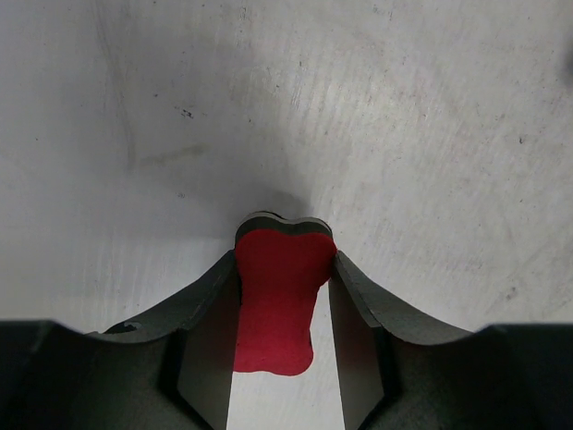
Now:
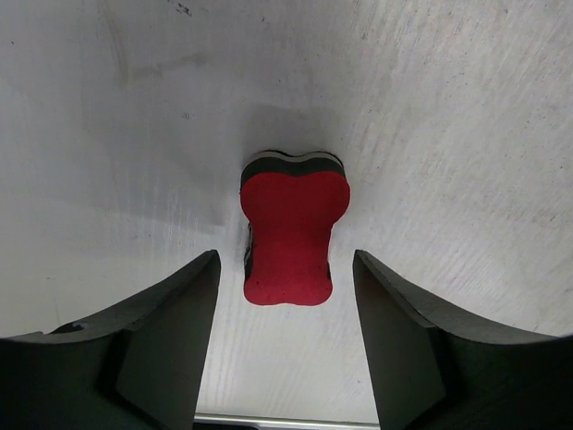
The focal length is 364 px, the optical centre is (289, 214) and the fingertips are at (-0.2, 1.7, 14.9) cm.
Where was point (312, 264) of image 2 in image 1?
[295, 328]
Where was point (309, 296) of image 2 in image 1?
[288, 364]
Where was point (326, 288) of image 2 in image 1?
[306, 357]
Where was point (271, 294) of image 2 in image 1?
[251, 359]
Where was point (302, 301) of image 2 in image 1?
[281, 370]
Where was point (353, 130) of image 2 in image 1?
[320, 202]
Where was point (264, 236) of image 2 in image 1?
[252, 293]
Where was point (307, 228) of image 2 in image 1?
[294, 288]
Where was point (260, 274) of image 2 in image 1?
[243, 335]
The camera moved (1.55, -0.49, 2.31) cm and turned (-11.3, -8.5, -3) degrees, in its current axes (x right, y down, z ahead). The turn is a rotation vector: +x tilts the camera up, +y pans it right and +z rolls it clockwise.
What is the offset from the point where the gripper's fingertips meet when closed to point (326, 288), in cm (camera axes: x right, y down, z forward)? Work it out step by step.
In image 1: (306, 357)
Lens distortion: small
Without the rotation = (306, 357) rotated by (11.3, 8.5, 3) degrees = (353, 283)
Disparity in x = 353 - 326 = 27 px
Pixels from centre = 353 - 289 = 64 px
Depth = (focal length · move right - pixels from centre · move ahead) / disparity = (364 · 1.55 - 64 · 2.31) / 27 = (564.2 - 147.84) / 27 = 416.36 / 27 = 15.4 cm
Right of the camera = (x - centre x) · depth / focal length = (326 - 289) · 15.4 / 364 = 1.6 cm
Down from the camera = (y - centre y) · depth / focal length = (288 - 214) · 15.4 / 364 = 3.1 cm
From the fingertips = (right, down, depth) - fingertips = (1.6, 3.1, 15.4) - (-0.2, 1.7, 14.9) = (1.8, 1.4, 0.5) cm
Would closing now pinch that exact spot? maybe
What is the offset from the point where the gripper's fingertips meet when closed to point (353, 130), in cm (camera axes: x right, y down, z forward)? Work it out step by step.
In image 1: (320, 202)
Lens distortion: small
Without the rotation = (320, 202) rotated by (11.3, 8.5, 3) degrees = (380, 131)
Disparity in x = 380 - 353 = 27 px
Pixels from centre = 380 - 289 = 91 px
Depth = (focal length · move right - pixels from centre · move ahead) / disparity = (364 · 1.55 - 91 · 2.31) / 27 = (564.2 - 210.21) / 27 = 353.99 / 27 = 13.1 cm
Right of the camera = (x - centre x) · depth / focal length = (353 - 289) · 13.1 / 364 = 2.3 cm
Down from the camera = (y - centre y) · depth / focal length = (130 - 214) · 13.1 / 364 = -3.0 cm
From the fingertips = (right, down, depth) - fingertips = (2.3, -3.0, 13.1) - (-0.2, 1.7, 14.9) = (2.5, -4.7, -1.8) cm
Would closing now pinch that exact spot? no
